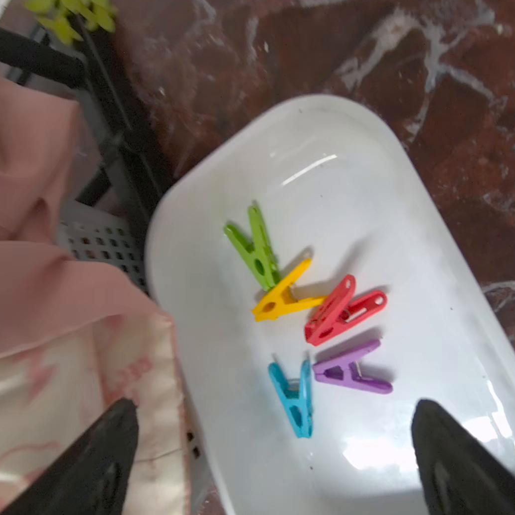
Distance and direction, both horizontal and vertical, from the gripper's aim to the white tray at 317,159? -> 2.8 centimeters to the right and 2.5 centimeters up should do it.
The white tray at 317,159 — depth? -> 21.7 centimeters or so.
Say how far the tool tip is from the red clothespin at 340,312. -> roughly 12.5 centimeters
What left-right shift would put the TCP in line with the purple peg at 337,371? -> For the purple peg at 337,371: 4.2 centimeters to the right.
The purple peg at 337,371 — how far ahead of the fingertips along the approach axis? -> Approximately 9.3 centimeters.
